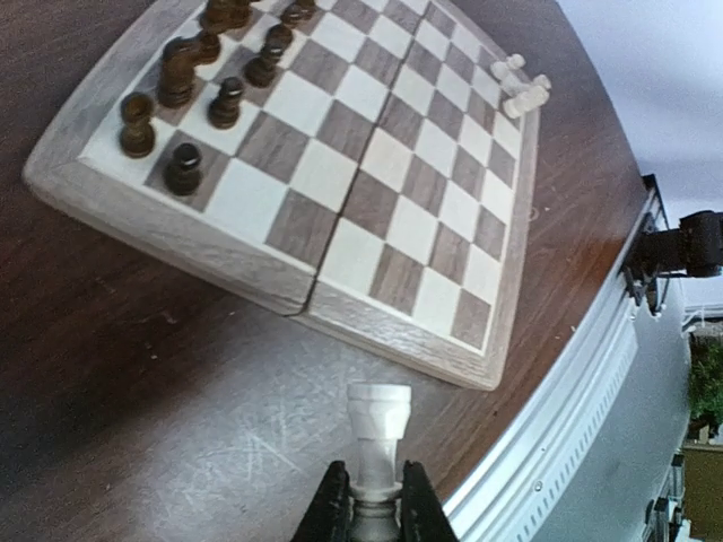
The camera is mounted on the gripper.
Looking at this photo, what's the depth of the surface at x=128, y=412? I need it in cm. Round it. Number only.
14
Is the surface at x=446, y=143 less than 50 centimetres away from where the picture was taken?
Yep.
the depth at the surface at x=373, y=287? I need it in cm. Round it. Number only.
19
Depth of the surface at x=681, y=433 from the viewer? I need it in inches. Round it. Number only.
23
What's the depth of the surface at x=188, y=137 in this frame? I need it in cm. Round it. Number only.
15
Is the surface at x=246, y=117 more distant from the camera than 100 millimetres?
Yep.
